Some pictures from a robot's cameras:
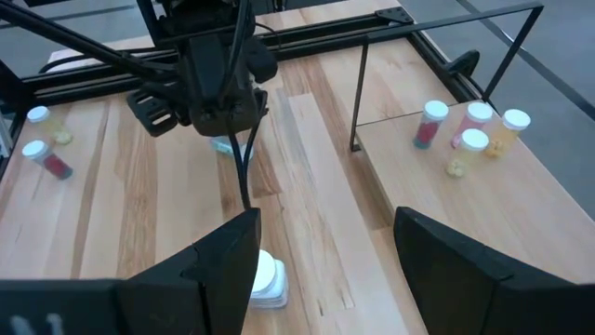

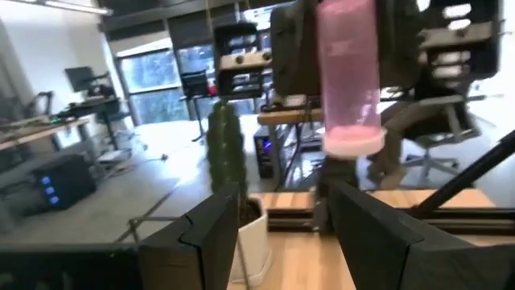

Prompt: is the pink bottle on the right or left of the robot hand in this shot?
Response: right

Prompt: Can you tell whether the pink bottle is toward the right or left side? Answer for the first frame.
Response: right

